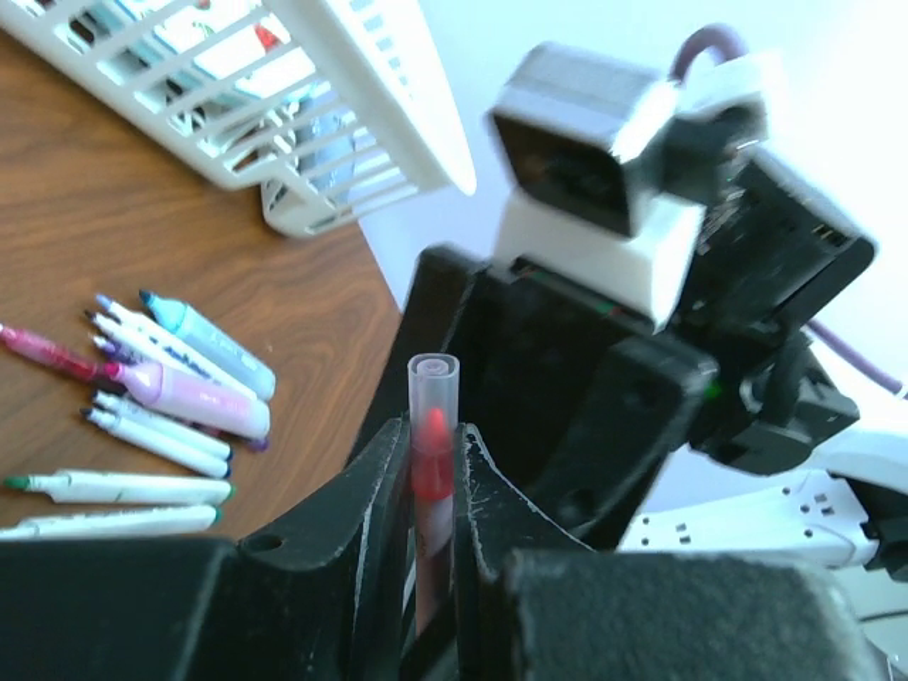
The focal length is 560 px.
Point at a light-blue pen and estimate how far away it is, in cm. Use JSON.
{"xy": [175, 315], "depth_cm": 30.4}
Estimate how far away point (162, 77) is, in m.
0.30
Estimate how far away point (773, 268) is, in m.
0.19
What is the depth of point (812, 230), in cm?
18.3
